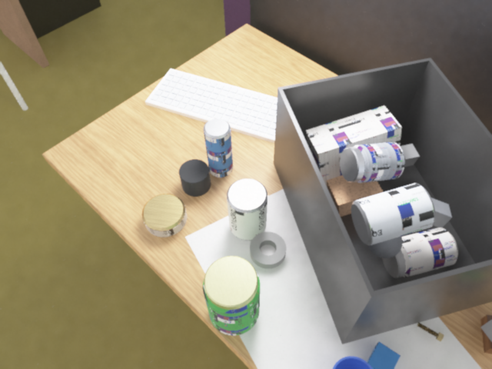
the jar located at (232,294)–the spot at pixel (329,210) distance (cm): 18.9
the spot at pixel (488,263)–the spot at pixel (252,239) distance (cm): 39.7
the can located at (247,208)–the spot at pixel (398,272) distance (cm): 28.4
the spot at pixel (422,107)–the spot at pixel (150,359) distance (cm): 123.0
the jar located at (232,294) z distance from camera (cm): 63.4
